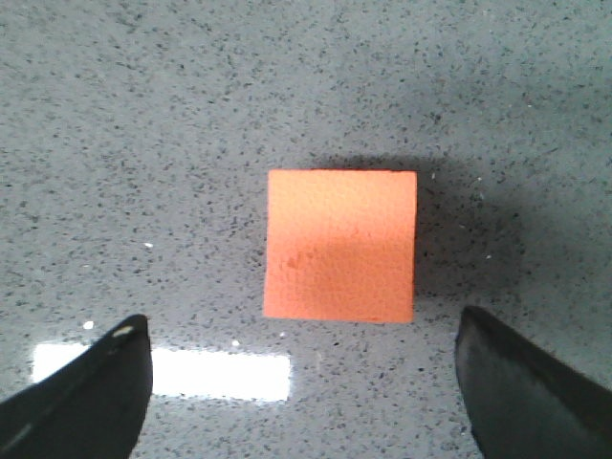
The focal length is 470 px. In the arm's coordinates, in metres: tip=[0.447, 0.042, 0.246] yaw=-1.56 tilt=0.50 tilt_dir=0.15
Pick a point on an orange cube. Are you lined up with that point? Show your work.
Orange cube: at (340, 225)
Spot straight below the gripper: (328, 324)
Error right in the image ≈ 0.006 m
Error up in the image ≈ 0.039 m
Image right, in the arm's axes = (cos(yaw), sin(yaw)) = (cos(-1.56), sin(-1.56)) = (0.011, -1.000)
Image up, in the arm's axes = (-sin(yaw), cos(yaw)) = (1.000, 0.011)
Move = error right × image right + error up × image up = 0.006 × (0.011, -1.000) + 0.039 × (1.000, 0.011) = (0.039, -0.006) m
Goal = tip + move = (0.447, 0.042) + (0.039, -0.006) = (0.486, 0.036) m
Distance to move = √(0.039² + (-0.006)²) = 0.039 m
Lined up (within 0.02 m)? 0.039 ≥ 0.02, so no
